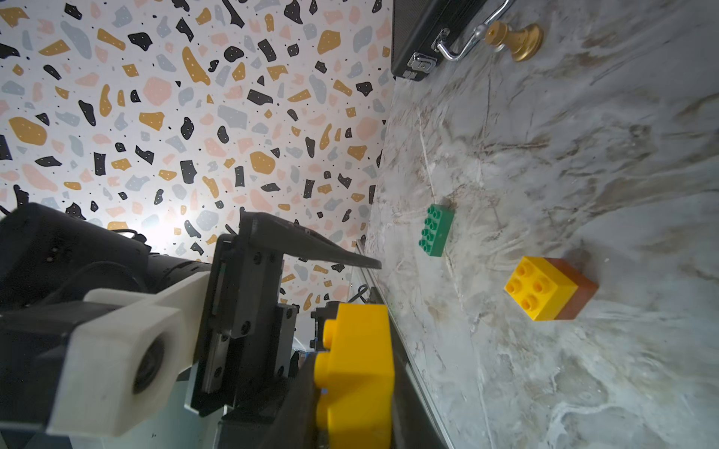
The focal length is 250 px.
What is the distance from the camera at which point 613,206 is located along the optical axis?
173 mm

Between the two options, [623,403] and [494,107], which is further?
[494,107]

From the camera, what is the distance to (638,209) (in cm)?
16.0

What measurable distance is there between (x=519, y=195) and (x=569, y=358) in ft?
0.433

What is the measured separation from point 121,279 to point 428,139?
409 mm

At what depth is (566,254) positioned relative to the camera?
20.0cm

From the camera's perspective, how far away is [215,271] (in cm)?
15.2

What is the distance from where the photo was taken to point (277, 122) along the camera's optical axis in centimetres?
64.3

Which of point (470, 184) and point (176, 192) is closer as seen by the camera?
point (470, 184)

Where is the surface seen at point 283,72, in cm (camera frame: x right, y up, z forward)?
(-17.0, 33.9, 60.7)

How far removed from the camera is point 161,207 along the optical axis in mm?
661

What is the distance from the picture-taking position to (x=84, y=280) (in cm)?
13.9

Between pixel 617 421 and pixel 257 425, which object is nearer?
pixel 257 425

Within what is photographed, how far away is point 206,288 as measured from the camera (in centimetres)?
16.3

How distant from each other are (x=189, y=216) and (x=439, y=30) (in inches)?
27.42

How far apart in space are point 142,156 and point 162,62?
210 mm

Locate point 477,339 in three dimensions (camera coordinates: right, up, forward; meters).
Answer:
(0.138, -0.122, 0.282)
